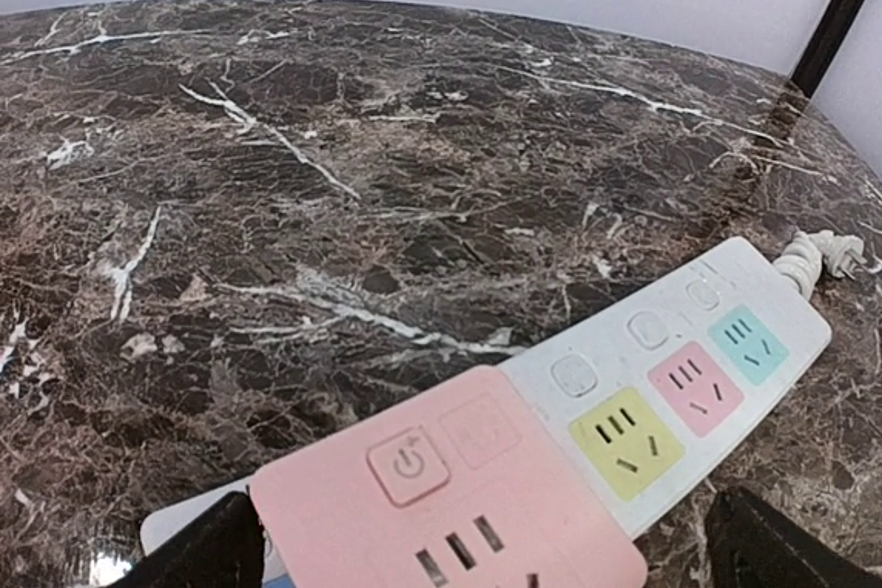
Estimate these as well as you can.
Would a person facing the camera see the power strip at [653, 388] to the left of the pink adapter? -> yes
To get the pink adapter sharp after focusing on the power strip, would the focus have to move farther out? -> no
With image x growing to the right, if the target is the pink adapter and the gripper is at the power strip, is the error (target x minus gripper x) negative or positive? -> negative
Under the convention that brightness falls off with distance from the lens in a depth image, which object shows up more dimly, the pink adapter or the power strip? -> the power strip
